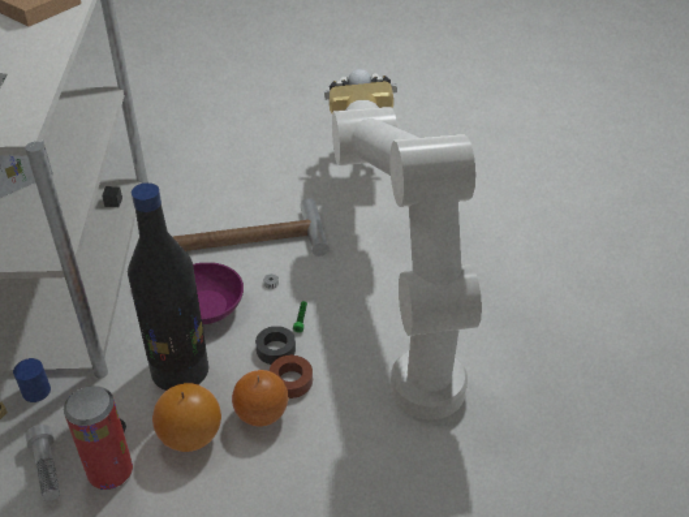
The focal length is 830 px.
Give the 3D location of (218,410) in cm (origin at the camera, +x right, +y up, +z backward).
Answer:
(-15.2, -18.3, -100.3)

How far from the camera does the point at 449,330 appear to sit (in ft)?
3.157

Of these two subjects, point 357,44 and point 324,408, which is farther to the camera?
point 357,44

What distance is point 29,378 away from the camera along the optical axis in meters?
1.044

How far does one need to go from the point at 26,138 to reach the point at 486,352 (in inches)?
25.25

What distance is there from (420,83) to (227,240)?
23.38 inches

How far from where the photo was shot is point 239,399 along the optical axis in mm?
1014

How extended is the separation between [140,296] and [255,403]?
0.187 meters

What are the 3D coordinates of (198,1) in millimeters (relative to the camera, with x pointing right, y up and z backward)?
(-331, 582, -1904)

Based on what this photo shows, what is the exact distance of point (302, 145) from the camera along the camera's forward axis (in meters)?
1.496

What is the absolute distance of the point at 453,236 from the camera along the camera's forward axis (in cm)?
93.9

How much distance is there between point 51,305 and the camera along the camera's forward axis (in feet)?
3.884

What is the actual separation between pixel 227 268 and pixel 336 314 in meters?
0.172

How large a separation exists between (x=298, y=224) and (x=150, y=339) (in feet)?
1.160

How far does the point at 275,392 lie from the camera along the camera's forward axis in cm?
101.5

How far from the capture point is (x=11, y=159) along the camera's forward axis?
41.77 inches

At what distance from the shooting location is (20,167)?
1076mm

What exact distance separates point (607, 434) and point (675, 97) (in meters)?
0.864

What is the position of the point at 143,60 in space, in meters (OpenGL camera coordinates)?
(-0.408, 0.403, -1.708)
